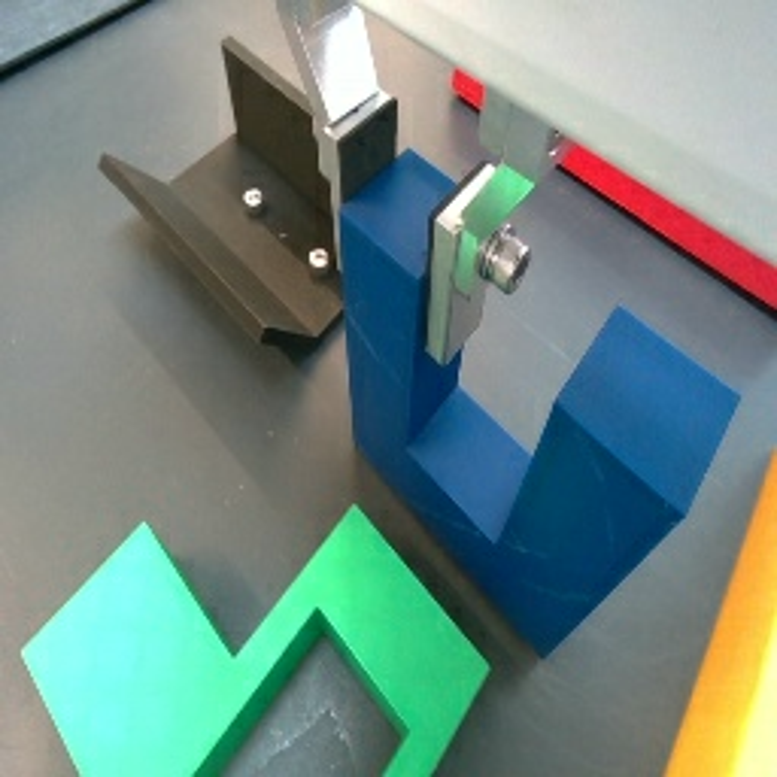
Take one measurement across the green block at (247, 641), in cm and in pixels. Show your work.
Actual size ~ 13.8 cm
Edges: (28, 645), (465, 639)
Size in pixels = sqrt((465 - 28)**2 + (645 - 639)**2) = 437 px
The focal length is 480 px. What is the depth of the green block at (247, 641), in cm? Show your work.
Distance from the camera = focal length * actual size / size in pixels = 480 * 13.8 / 437 = 15.2 cm
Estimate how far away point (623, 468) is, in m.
0.101
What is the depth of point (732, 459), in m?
0.218
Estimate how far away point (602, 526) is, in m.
0.115
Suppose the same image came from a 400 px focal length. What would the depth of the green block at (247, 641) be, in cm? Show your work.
Distance from the camera = focal length * actual size / size in pixels = 400 * 13.8 / 437 = 12.6 cm
